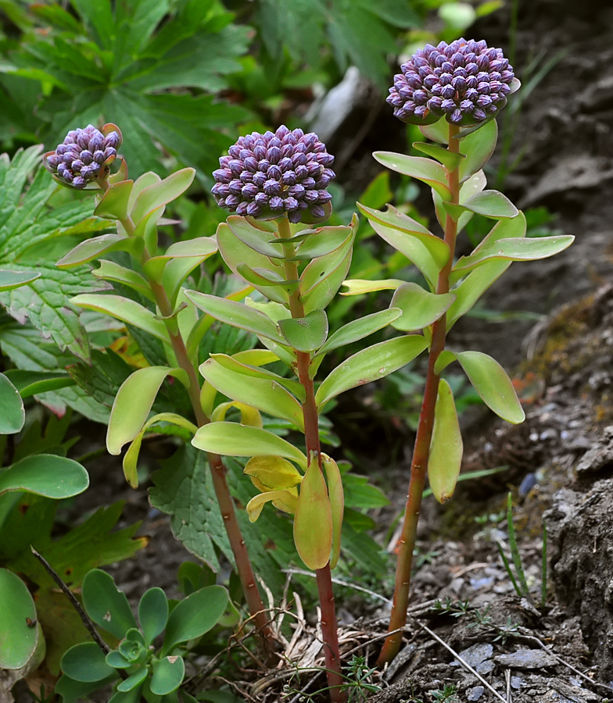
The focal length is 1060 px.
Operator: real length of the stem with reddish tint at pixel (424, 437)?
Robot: Approximately 19.5cm.
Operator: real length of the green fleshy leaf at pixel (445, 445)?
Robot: Approximately 4.3cm.
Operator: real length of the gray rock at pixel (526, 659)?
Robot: Approximately 2.2cm.
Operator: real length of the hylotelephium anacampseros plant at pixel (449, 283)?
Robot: Approximately 21.4cm.
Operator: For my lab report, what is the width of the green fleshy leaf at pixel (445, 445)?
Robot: Maybe 1.1cm.
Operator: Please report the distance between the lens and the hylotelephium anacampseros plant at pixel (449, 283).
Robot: Looks like 37.0cm.
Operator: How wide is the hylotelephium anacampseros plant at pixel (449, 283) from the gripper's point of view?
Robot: 7.4cm
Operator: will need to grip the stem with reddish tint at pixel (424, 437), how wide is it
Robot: Just about 0.6cm.
